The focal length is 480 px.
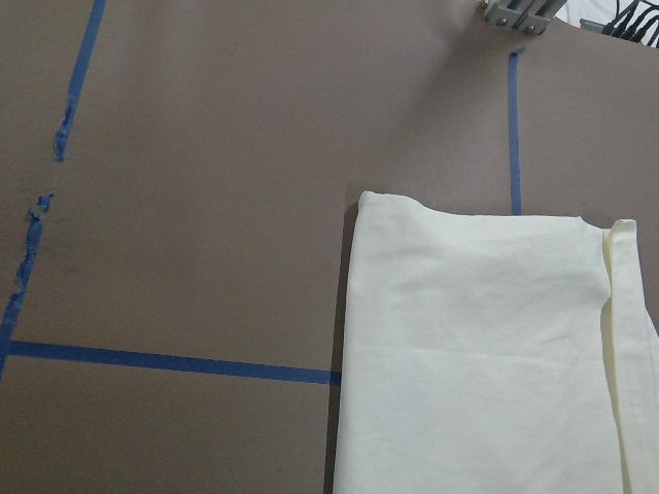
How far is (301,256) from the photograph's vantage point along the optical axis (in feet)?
1.284

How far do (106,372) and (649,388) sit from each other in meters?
0.452

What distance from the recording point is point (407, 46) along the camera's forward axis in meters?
0.473

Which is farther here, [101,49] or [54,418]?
[101,49]

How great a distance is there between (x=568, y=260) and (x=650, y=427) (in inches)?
6.22

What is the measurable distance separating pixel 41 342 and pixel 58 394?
1.52 inches

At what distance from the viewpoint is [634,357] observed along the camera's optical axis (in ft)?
1.414

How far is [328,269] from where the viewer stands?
39.3 cm

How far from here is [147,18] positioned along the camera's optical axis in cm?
42.2

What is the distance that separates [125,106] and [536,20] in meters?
0.409

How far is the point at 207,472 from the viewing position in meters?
0.333

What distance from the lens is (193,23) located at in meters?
0.430

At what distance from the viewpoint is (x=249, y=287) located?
37.5 centimetres

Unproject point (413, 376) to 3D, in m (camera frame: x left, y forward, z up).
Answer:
(-0.066, 0.381, -0.100)

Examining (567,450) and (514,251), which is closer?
(567,450)

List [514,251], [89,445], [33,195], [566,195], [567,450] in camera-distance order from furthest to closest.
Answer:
[566,195] → [514,251] → [567,450] → [33,195] → [89,445]

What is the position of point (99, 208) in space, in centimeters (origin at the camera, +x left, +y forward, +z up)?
(17.7, 36.8, 3.2)

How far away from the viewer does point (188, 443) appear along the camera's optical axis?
1.103 feet

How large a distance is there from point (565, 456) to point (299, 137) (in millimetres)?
347

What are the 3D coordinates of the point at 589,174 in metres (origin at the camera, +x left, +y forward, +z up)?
(-0.259, 0.478, 0.075)

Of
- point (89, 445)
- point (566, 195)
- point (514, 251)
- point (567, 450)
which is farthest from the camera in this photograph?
point (566, 195)

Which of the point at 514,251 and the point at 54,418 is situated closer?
the point at 54,418

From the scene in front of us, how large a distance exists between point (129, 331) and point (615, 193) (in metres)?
0.465
